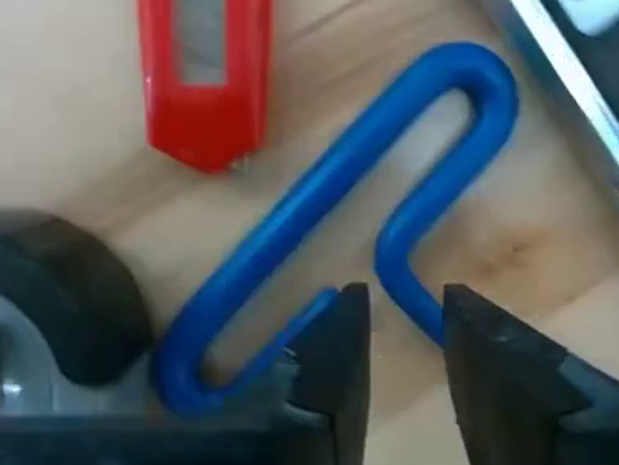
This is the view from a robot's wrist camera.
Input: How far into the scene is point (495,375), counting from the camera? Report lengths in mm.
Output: Depth: 72 mm.
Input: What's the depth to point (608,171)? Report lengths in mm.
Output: About 108 mm.
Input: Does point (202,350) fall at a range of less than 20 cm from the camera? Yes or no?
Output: yes
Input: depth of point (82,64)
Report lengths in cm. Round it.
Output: It's roughly 12 cm from the lens.
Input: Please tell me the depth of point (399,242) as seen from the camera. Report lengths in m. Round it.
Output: Around 0.12 m.
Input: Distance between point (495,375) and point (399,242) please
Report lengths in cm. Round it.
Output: 5 cm
